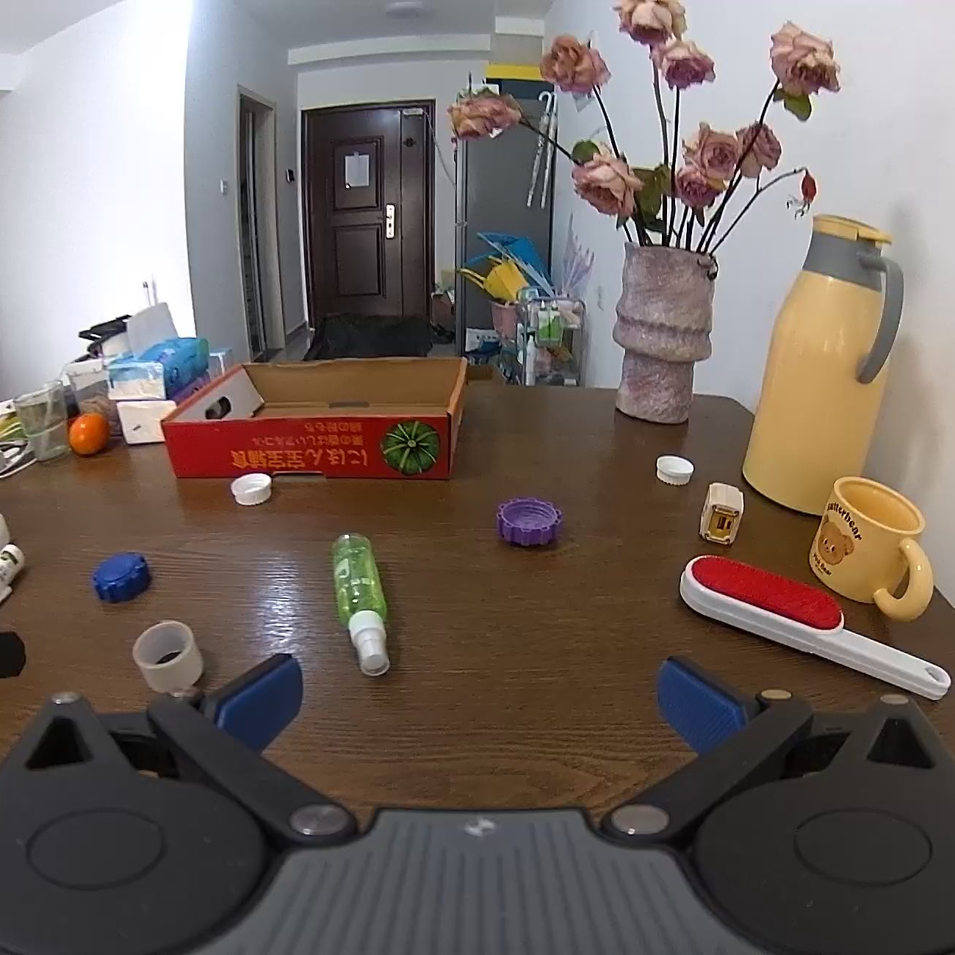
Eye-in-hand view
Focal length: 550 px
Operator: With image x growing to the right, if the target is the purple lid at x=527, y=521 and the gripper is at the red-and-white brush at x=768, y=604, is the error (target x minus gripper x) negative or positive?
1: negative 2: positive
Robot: 1: negative
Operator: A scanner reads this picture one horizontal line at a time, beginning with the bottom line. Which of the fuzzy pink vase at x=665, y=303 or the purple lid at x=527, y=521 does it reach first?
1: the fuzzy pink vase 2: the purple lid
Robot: 2: the purple lid
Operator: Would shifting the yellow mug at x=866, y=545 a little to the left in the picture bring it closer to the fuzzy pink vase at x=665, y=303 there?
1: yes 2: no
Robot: 1: yes
